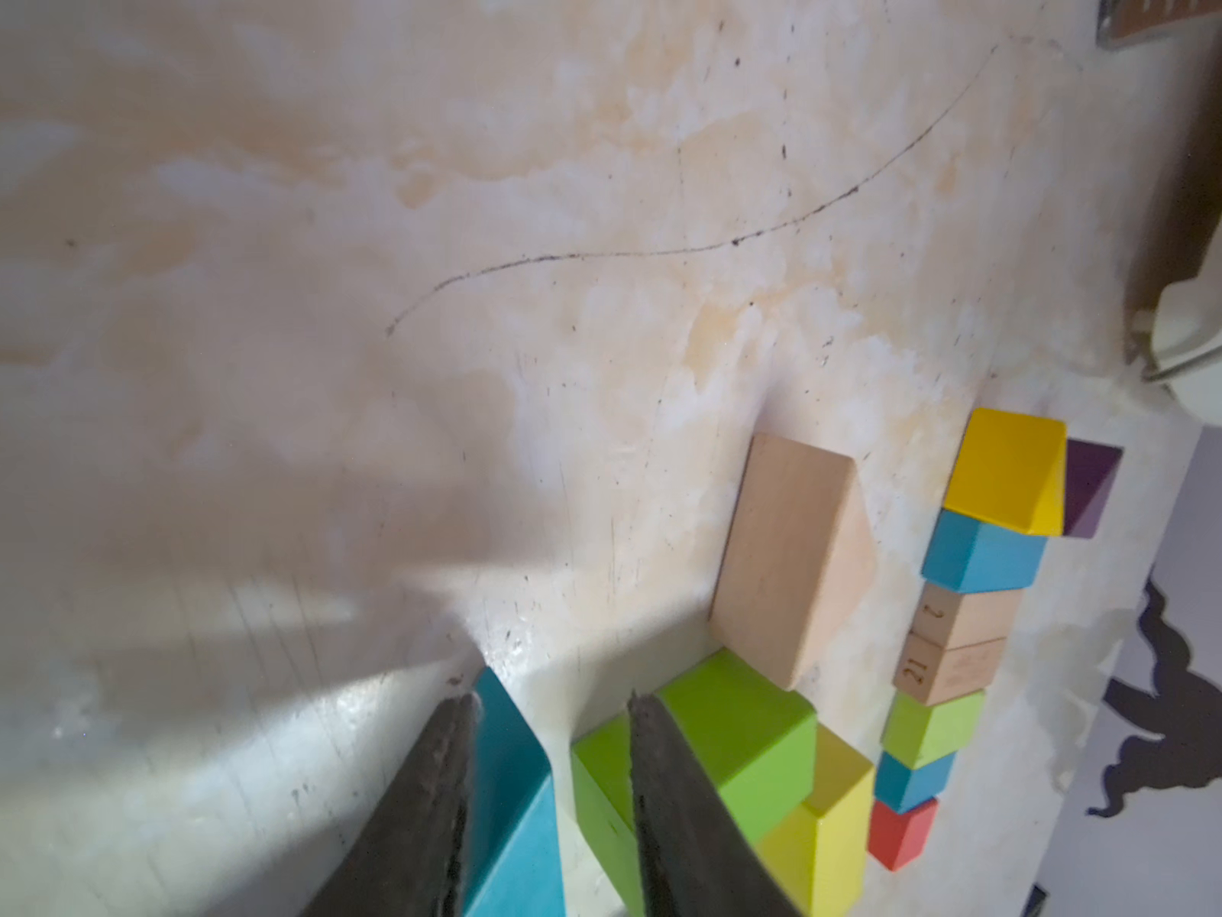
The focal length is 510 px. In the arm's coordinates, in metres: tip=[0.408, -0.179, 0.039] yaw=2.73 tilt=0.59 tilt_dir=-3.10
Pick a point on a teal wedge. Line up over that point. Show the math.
Teal wedge: pixel (512, 792)
Where the gripper would land: (513, 691)
Error right in the picture ≈ -0.007 m
Error up in the picture ≈ -0.009 m
Picture right, in the arm's axes = (cos(yaw), sin(yaw)) = (cos(2.73), sin(2.73)) = (-0.916, 0.400)
Picture up, in the arm's axes = (-sin(yaw), cos(yaw)) = (-0.400, -0.916)
Move = error right × picture right + error up × picture up = -0.007 × (-0.916, 0.400) + (-0.009) × (-0.400, -0.916) = (0.010, 0.005) m
New position = tip + move = (0.408, -0.179) + (0.010, 0.005) = (0.418, -0.174) m
Length of the move = √(0.010² + 0.005²) = 0.011 m
Lined up already (within 0.02 m)? 0.011 < 0.02, so yes
